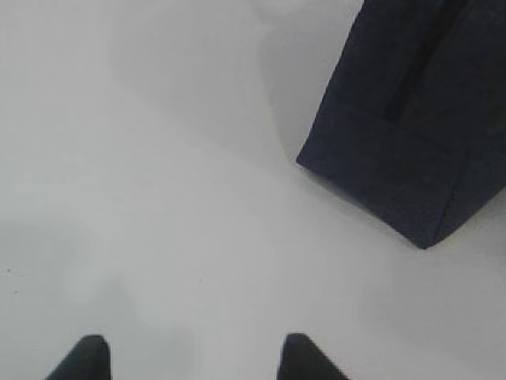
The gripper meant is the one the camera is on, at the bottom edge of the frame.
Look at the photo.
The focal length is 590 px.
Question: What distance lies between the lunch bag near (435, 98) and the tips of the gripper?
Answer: Approximately 12 inches.

